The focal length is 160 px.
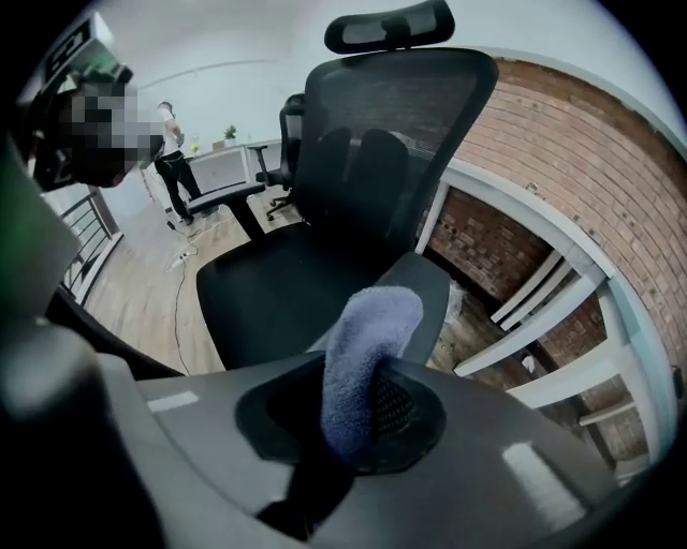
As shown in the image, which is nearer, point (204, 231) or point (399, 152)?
point (399, 152)

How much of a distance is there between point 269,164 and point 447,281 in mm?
3264

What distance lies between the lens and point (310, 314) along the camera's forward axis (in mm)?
341

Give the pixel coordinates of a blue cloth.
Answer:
(365, 349)

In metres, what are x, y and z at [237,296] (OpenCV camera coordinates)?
(-0.274, 0.054, 0.359)

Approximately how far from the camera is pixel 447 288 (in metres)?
0.179

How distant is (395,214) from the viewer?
0.344 metres

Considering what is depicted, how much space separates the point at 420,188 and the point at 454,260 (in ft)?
3.148

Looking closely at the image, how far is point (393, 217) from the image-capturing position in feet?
1.149

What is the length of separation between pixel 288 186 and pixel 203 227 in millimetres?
1041

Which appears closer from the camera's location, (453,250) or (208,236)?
(453,250)

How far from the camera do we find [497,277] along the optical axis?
31.09 inches

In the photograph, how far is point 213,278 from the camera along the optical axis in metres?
0.384

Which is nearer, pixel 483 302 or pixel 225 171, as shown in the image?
pixel 483 302

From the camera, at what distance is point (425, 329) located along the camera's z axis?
140 mm

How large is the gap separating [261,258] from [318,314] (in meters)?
0.262

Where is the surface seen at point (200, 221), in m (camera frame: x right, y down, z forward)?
(-1.690, -0.622, 1.431)

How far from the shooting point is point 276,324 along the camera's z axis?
1.058 ft

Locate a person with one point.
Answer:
(172,150)
